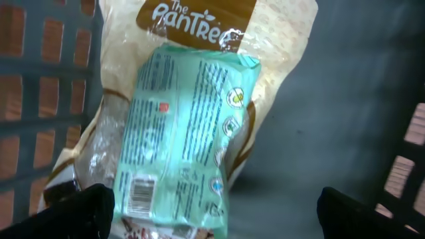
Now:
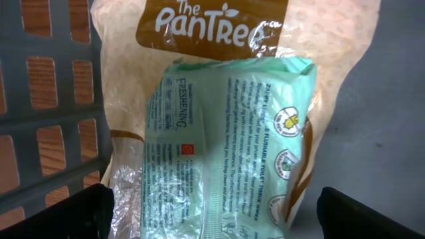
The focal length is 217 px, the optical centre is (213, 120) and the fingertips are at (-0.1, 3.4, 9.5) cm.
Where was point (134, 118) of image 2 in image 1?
[124, 82]
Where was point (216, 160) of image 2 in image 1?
[183, 118]
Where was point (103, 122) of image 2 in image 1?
[93, 85]
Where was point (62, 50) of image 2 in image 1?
[71, 18]
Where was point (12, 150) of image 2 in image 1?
[21, 87]
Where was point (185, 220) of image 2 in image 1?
[153, 162]
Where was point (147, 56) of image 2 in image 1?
[142, 36]
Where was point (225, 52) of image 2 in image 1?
[201, 45]
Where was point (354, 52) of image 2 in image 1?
[290, 63]
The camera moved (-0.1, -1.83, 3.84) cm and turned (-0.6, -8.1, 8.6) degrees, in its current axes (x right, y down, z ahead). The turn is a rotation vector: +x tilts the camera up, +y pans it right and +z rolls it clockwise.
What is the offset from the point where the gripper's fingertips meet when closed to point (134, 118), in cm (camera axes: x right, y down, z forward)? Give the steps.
In image 1: (124, 82)
Lens distortion: small
Without the rotation = (124, 82) rotated by (0.6, 8.1, -8.6) degrees = (153, 92)
Disparity in y = 92 − 118 = -26 px
Pixels from centre = 92 − 120 = -28 px
Depth = (focal length × move down − pixels from centre × move ahead) ÷ disparity = (217 × (-1.83) − (-28) × 3.84) ÷ (-26) = (-397.11 − (-107.52)) ÷ (-26) = -289.59 ÷ (-26) = 11.1 cm
Right of the camera = (x − centre x) × depth ÷ focal length = (134 − 213) × 11.1 ÷ 217 = -4.0 cm
Down from the camera = (y − centre y) × depth ÷ focal length = (118 − 120) × 11.1 ÷ 217 = -0.1 cm
Offset = (right, down, depth) − fingertips = (-4.0, -0.1, 11.1) − (-0.1, 3.4, 9.5) = (-3.9, -3.5, 1.6) cm
Would the fingertips close on that exact spot? no
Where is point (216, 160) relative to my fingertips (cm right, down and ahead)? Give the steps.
In image 1: (183, 118)
Lens distortion: small
Without the rotation = (183, 118) rotated by (0.6, 8.1, -8.6) degrees = (214, 118)
Disparity in y = 118 − 160 = -42 px
Pixels from centre = 118 − 120 = -2 px
Depth = (focal length × move down − pixels from centre × move ahead) ÷ disparity = (217 × (-1.83) − (-2) × 3.84) ÷ (-42) = (-397.11 − (-7.68)) ÷ (-42) = -389.43 ÷ (-42) = 9.3 cm
Right of the camera = (x − centre x) × depth ÷ focal length = (216 − 213) × 9.3 ÷ 217 = 0.1 cm
Down from the camera = (y − centre y) × depth ÷ focal length = (160 − 120) × 9.3 ÷ 217 = 1.7 cm
Offset = (right, down, depth) − fingertips = (0.1, 1.7, 9.3) − (-0.1, 3.4, 9.5) = (0.2, -1.7, -0.2) cm
Would the fingertips close on that exact spot? maybe
